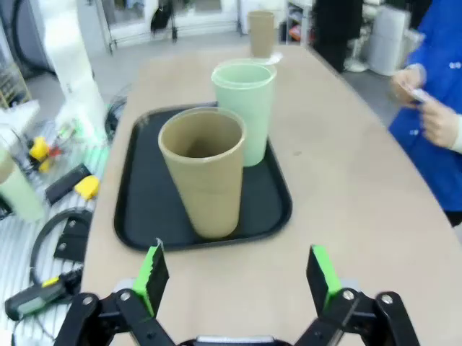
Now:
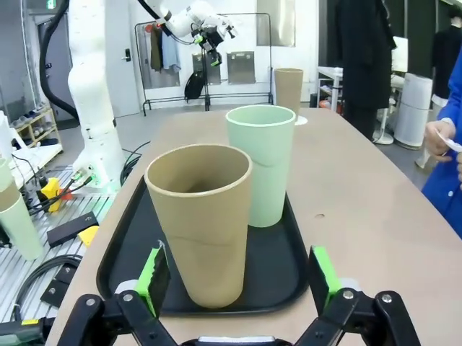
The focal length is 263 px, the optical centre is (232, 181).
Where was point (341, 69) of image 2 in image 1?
[310, 0]
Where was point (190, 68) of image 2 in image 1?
[154, 4]
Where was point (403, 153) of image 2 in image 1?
[375, 81]
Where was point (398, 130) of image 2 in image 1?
[370, 60]
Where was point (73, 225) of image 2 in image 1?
[68, 180]
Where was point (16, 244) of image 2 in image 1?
[18, 211]
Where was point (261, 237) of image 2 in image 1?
[250, 176]
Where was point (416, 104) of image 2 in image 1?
[389, 36]
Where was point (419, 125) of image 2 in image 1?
[391, 57]
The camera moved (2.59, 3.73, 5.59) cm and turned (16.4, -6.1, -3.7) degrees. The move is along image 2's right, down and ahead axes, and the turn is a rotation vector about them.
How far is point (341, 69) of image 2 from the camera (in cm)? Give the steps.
Same point in image 1: (310, 0)
Lens distortion: too large to triangulate
Estimated depth ≈ 284.8 cm
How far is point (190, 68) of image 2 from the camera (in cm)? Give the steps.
Same point in image 1: (154, 4)
Lens distortion: too large to triangulate
Estimated depth ≈ 368.6 cm
